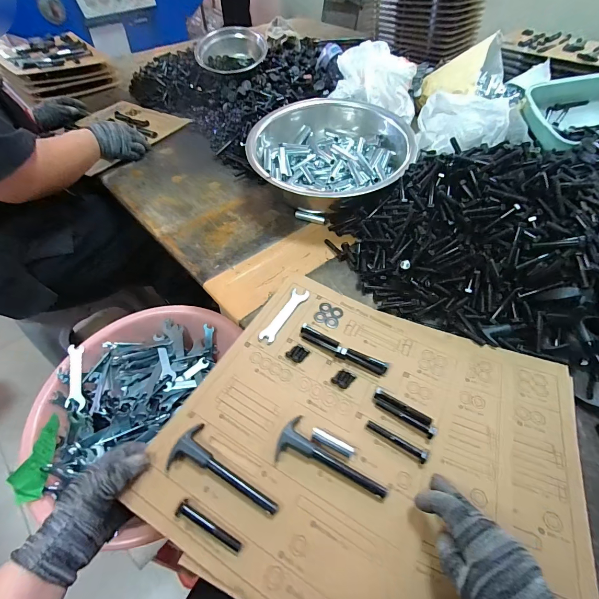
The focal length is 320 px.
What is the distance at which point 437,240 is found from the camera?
54.1 centimetres

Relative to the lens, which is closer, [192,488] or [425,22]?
[192,488]

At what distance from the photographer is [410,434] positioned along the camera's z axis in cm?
39.4

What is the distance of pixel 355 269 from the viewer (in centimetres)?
59.9

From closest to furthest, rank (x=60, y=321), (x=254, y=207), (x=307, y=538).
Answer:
(x=307, y=538) → (x=254, y=207) → (x=60, y=321)

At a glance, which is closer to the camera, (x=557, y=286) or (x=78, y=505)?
(x=78, y=505)

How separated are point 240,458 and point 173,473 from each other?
7.3 centimetres

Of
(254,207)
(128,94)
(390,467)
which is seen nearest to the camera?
(390,467)

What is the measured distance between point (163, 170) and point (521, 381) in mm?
886

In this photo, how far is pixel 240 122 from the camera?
878 mm

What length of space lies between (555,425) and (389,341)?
0.733 ft

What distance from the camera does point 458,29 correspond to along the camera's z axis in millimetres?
1317

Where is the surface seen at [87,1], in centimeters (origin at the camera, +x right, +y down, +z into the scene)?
(-129.8, -182.3, 196.1)

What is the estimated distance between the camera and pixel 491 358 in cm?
46.0

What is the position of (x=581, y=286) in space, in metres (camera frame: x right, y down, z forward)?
(0.390, -0.018, 0.443)

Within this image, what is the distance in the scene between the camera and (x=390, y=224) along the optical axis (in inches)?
22.44

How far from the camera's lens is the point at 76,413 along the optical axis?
52.6 centimetres

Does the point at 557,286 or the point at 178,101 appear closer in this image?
the point at 557,286

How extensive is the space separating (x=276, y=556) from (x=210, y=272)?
17.00 inches

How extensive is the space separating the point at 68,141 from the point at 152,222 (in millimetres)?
237

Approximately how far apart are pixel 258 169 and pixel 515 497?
2.119 ft

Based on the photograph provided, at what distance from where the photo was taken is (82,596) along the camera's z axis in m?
0.826

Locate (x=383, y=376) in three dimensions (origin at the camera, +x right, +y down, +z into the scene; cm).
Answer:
(11.5, 10.5, 43.8)
